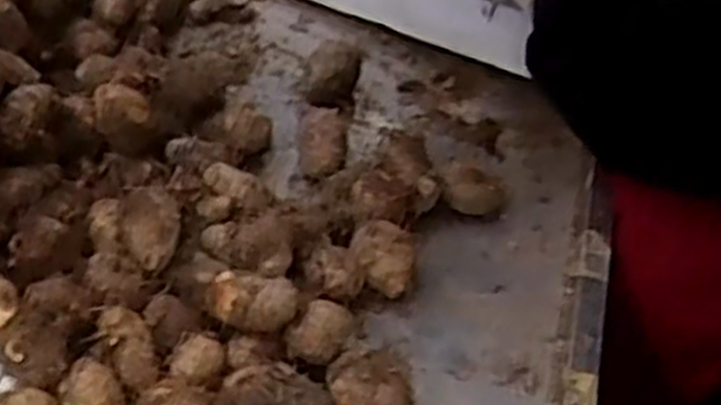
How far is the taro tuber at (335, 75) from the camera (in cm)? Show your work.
Opposite edges: (332, 41), (332, 109)
True span ≈ 5.6 cm
Span in the image = 109 − 41 = 68 px
Focal length ≈ 900 px
Depth = focal length × true span / span in the image = 900 × 5.6 / 68 = 74.1 cm
